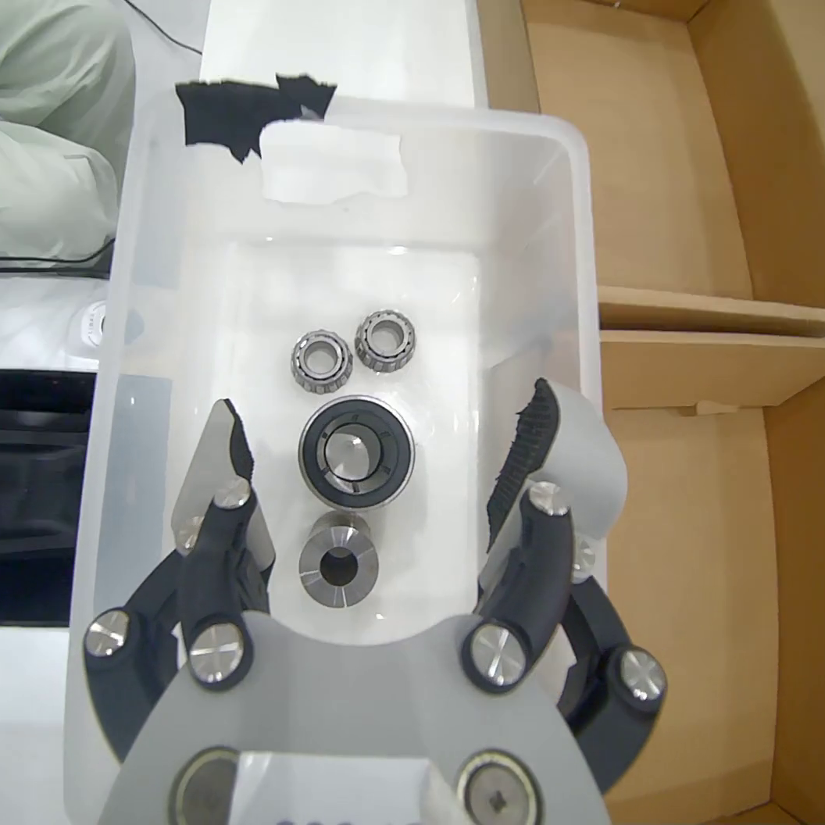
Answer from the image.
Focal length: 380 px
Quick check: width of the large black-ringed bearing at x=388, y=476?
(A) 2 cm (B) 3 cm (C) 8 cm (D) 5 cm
D
